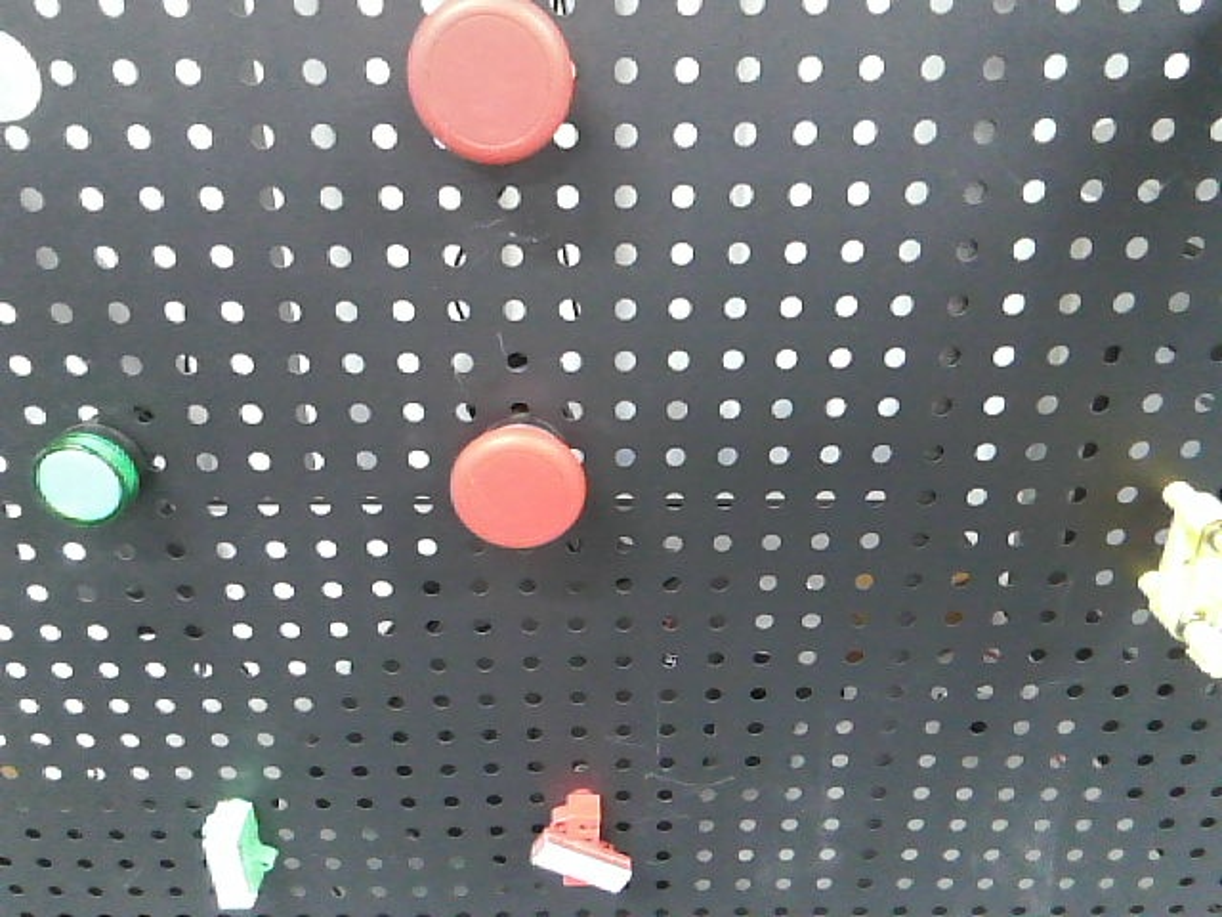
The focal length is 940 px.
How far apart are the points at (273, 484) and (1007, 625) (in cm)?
24.7
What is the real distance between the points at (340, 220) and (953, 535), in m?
0.211
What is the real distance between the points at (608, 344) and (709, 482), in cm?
5.5
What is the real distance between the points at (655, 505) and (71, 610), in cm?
19.5
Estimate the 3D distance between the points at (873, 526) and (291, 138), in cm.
20.6
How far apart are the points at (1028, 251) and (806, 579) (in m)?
0.120
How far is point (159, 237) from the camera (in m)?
0.257
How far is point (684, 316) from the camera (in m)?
0.270
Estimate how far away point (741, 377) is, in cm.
27.8
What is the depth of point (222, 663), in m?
0.322
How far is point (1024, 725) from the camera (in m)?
0.340
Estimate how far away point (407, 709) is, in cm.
33.1
